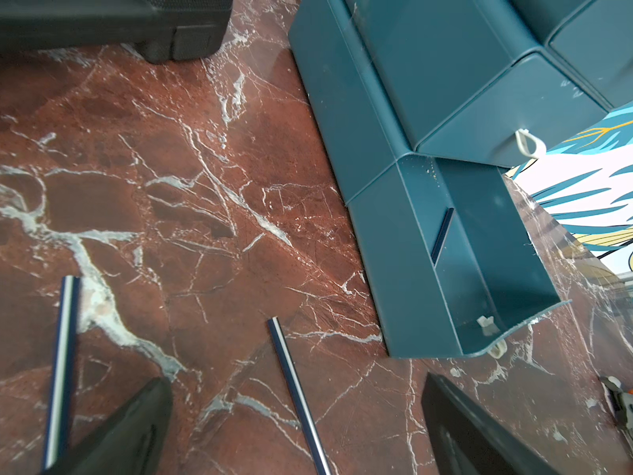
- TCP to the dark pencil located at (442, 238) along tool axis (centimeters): 19.8
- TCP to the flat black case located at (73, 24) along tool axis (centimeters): 11.1
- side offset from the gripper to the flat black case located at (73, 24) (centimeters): 11.9 to the left
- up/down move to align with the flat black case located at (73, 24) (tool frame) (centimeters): 11.8 up
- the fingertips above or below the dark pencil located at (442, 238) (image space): below
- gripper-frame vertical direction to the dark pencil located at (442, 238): down
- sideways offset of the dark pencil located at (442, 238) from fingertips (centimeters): 16.0 to the right
